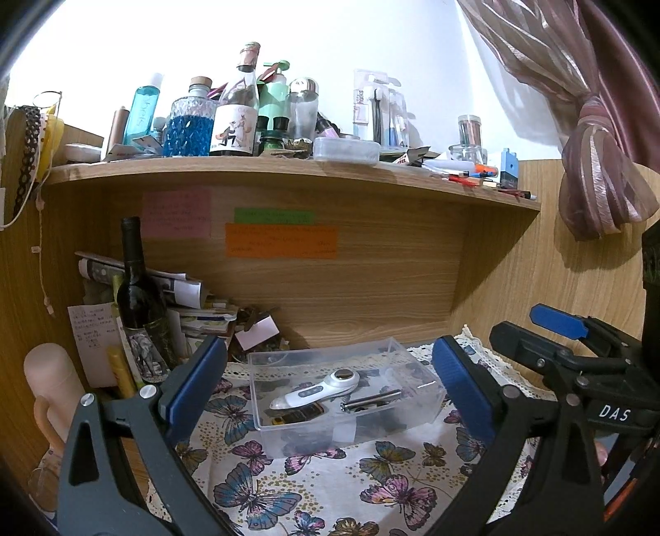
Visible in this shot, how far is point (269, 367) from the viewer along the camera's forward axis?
39.2 centimetres

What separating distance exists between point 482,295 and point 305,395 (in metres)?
0.420

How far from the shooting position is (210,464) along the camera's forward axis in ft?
0.696

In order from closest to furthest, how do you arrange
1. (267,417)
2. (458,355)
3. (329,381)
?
1. (458,355)
2. (267,417)
3. (329,381)

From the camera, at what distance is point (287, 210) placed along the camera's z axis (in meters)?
0.446

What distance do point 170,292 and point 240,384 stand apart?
0.185m

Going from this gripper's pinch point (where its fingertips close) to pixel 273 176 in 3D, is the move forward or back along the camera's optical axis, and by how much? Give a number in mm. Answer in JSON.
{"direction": "forward", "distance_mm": 129}

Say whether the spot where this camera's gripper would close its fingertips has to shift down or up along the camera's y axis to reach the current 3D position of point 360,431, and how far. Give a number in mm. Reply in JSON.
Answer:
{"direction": "down", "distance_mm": 175}

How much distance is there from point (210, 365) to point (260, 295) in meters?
0.398

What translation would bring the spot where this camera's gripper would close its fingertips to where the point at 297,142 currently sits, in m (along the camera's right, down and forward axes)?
(-0.037, -0.175, 0.132)

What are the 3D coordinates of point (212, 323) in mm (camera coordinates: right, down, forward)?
(-178, 85, 347)

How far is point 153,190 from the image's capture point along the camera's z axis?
0.369m

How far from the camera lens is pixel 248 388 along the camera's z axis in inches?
14.63

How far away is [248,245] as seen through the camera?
1.458 feet

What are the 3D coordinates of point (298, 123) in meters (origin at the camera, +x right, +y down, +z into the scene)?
(-0.044, -0.201, 0.314)

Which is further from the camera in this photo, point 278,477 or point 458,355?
point 278,477

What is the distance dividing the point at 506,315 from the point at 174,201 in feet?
2.210

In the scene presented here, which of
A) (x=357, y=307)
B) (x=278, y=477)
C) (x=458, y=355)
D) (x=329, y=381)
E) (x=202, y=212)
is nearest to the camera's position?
(x=458, y=355)

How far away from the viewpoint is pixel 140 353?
0.804 feet

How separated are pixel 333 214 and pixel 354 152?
25.0 cm

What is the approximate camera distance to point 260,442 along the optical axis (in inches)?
10.45

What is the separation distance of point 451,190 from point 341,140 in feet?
0.500

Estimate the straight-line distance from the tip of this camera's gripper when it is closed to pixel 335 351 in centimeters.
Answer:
30.5

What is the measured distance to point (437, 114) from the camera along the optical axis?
1.585 ft

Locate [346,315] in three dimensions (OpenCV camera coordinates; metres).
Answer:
(0.034, 0.104, 0.527)

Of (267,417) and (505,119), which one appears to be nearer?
(267,417)

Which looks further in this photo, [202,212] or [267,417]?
[202,212]
